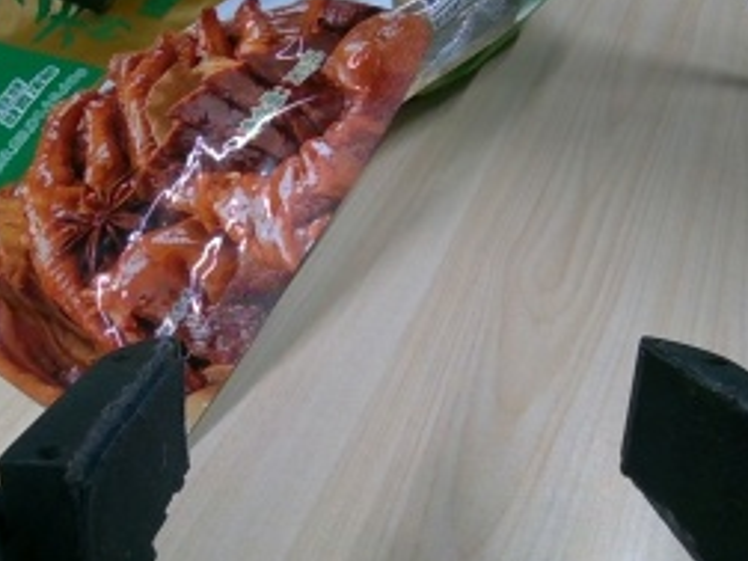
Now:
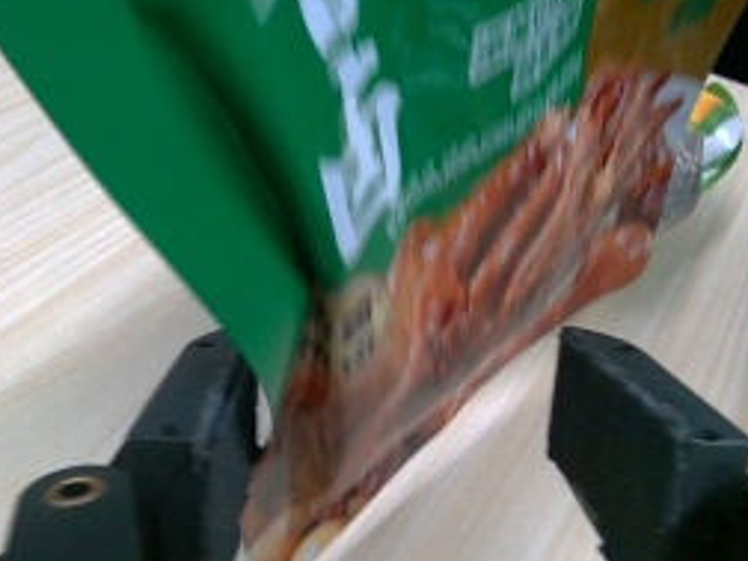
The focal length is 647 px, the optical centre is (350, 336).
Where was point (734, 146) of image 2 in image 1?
out of view
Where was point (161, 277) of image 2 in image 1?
hidden
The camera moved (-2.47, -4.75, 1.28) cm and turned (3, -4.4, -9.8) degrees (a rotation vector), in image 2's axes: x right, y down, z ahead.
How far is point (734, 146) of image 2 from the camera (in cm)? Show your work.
Same point in image 1: out of view, so can't triangulate
Depth by eye: about 26.8 cm
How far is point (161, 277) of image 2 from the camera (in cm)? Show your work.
Same point in image 1: hidden, so can't triangulate
Depth by eye: about 23.9 cm
